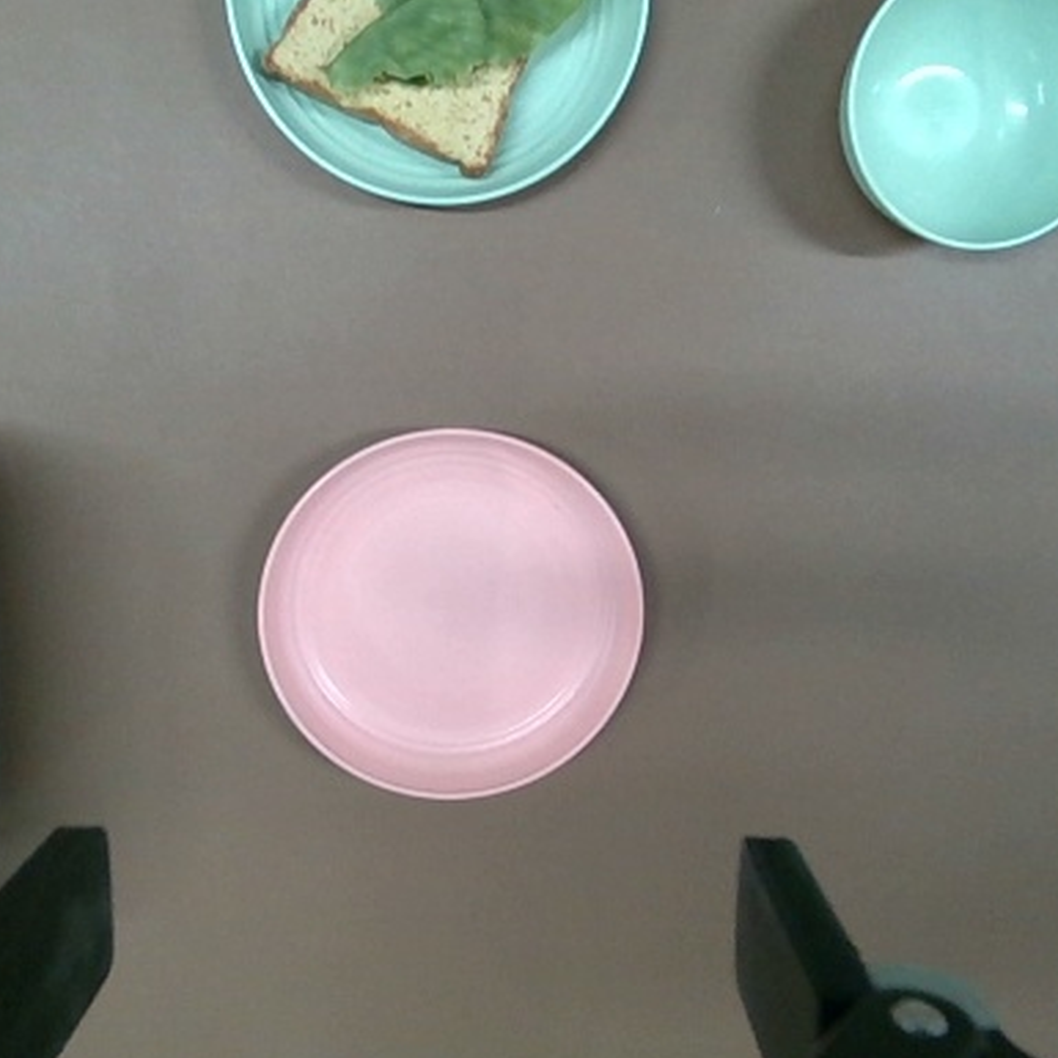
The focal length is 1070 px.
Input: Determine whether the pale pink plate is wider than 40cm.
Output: no
